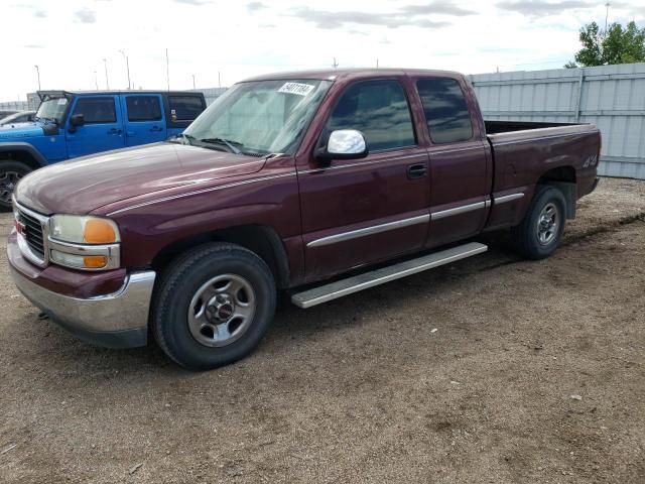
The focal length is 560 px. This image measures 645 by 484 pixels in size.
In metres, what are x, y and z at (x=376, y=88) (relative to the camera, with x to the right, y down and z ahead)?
(0.41, -1.17, 4.27)

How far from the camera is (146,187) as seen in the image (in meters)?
3.28

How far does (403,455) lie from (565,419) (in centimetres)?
97

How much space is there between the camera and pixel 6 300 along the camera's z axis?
15.7 feet

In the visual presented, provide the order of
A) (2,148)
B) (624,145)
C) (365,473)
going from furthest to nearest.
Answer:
(624,145), (2,148), (365,473)

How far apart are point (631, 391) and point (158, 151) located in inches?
139

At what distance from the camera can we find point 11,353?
3.86m

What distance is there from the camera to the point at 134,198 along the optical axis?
3.18 m

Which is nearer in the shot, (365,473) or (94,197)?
(365,473)

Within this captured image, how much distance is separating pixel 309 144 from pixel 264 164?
1.18 ft

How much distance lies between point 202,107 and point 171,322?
341 inches

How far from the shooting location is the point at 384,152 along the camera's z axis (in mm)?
4207

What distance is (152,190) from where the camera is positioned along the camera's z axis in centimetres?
325

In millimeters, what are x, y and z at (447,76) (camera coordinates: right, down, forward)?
(1081, -1429, 4820)

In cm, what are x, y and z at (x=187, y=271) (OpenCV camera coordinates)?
(-80, 18, 332)

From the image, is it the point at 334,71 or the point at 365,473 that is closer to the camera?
the point at 365,473

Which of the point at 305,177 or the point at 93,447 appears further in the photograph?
the point at 305,177

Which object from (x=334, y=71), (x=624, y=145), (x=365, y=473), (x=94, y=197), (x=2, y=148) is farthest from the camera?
(x=624, y=145)

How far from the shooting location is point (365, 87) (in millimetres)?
4188

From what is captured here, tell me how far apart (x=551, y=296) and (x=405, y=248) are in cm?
144

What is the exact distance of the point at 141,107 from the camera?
10445 millimetres

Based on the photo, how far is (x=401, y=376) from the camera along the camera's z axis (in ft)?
11.5

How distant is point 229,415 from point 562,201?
14.3ft
